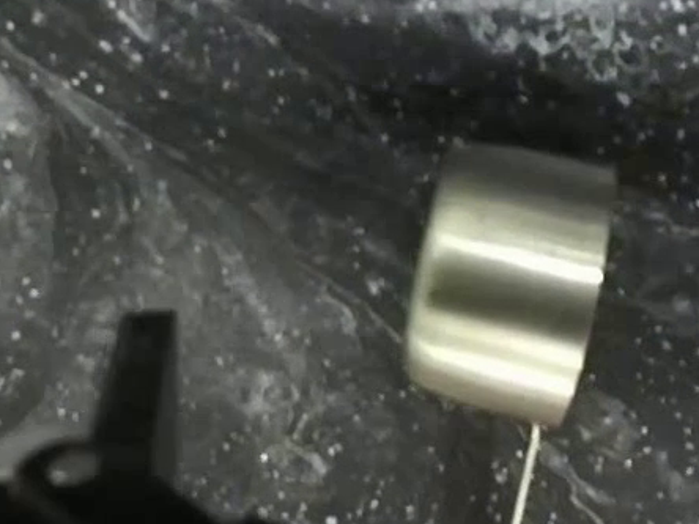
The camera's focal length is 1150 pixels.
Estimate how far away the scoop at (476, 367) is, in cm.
16.6
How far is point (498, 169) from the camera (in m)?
0.170
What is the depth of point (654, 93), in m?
0.190
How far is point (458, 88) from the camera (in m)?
0.196
